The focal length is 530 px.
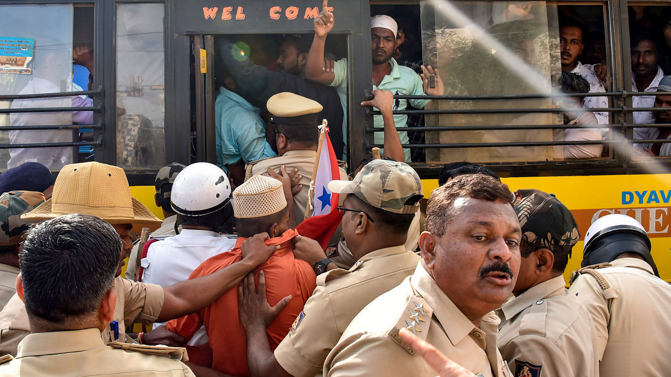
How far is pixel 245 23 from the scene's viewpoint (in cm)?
392

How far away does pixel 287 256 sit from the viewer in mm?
2516

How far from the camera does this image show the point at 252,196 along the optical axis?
8.29ft

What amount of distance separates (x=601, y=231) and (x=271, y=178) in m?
1.85

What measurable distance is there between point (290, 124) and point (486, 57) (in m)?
1.67

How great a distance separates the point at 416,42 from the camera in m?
5.00

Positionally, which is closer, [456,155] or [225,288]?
[225,288]

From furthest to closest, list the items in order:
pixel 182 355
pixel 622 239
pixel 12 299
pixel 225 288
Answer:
pixel 622 239, pixel 225 288, pixel 12 299, pixel 182 355

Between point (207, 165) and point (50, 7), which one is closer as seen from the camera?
point (207, 165)

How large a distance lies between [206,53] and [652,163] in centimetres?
352

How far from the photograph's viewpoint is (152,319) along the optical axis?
2168 millimetres

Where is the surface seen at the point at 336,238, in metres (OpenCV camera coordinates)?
(0.01, 0.32, 3.42)

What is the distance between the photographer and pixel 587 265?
9.75 feet

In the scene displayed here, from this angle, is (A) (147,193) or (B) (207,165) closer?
(B) (207,165)

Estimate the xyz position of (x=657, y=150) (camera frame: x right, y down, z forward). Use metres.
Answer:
(2.75, -0.32, 4.51)

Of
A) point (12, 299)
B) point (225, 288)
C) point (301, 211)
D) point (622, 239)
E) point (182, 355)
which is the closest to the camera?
point (182, 355)

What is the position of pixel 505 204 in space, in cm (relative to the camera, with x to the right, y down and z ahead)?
(55, 5, 171)

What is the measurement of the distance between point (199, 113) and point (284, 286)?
6.58 ft

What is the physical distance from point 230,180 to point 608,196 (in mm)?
2998

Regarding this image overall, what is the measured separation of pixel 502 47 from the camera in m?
4.20

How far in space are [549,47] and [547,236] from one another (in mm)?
2594

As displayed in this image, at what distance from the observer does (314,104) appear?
3855mm

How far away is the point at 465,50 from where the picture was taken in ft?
13.7
